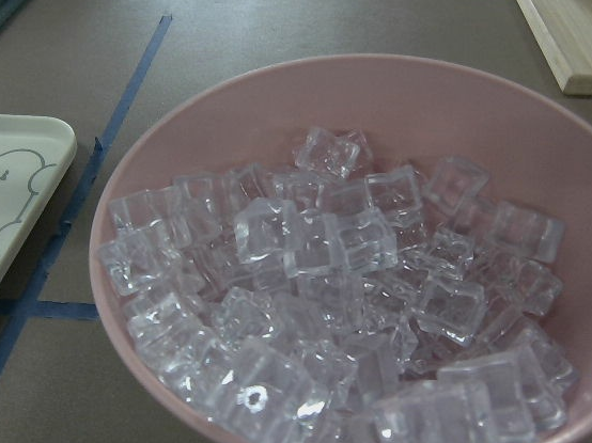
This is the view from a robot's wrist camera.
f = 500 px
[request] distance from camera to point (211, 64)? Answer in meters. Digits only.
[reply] 0.421
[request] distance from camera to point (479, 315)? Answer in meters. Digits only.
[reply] 0.208
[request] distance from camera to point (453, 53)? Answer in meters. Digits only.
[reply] 0.425
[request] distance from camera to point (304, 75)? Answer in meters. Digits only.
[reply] 0.246
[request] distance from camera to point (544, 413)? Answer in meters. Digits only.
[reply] 0.156
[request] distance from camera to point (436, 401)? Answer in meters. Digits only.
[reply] 0.154
